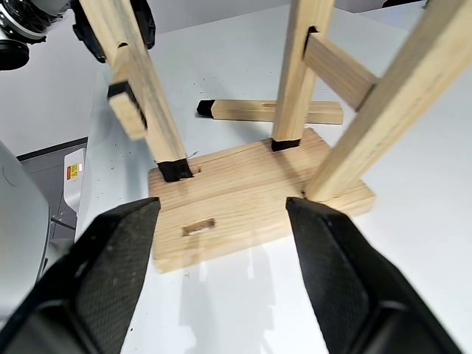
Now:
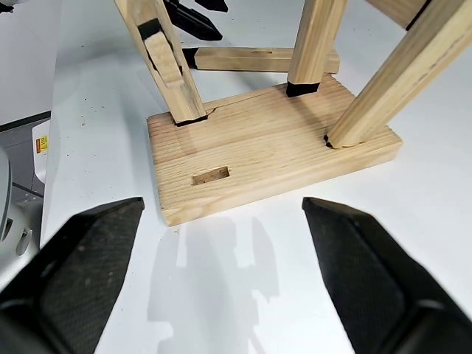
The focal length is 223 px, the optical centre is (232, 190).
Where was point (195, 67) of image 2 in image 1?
[212, 117]
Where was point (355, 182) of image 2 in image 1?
hidden
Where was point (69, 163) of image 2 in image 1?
[99, 204]
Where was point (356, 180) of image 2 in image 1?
hidden
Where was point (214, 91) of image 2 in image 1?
[228, 138]
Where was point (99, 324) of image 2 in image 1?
on the gripper
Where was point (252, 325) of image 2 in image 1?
out of view
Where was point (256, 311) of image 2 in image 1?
out of view
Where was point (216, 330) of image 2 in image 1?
out of view
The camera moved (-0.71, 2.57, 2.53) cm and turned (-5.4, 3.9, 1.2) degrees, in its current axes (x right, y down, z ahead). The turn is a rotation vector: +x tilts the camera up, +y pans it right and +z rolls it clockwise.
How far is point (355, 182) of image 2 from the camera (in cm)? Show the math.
Same point in image 1: hidden, so can't triangulate
Estimated depth ≈ 21.5 cm
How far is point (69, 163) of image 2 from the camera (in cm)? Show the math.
Same point in image 1: (99, 204)
Lens distortion: small
With the camera's turn undone = (99, 204) rotated by (5.4, -3.9, -1.2) degrees = (78, 186)
Parallax in y = 186 − 163 = 23 px
Pixels from centre = 186 − 190 = -4 px
Depth = (focal length × move down − pixels from centre × move ahead) ÷ parallax = (223 × 2.57 − (-4) × 2.53) ÷ 23 = (573.11 − (-10.12)) ÷ 23 = 583.23 ÷ 23 = 25.4 cm
